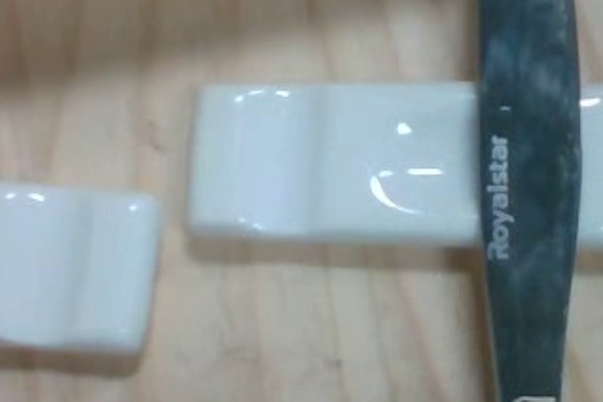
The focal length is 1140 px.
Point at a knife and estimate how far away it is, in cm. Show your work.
Position in the image: (529, 154)
Opposite edges: (486, 262), (573, 262)
Size in the image = 573 - 486 = 87 px
Actual size ≈ 1.7 cm
Distance from the camera = focal length * actual size / size in the image = 1140 * 1.7 / 87 = 22.3 cm
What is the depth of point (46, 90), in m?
0.251
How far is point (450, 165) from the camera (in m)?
0.233
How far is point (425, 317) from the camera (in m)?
0.238
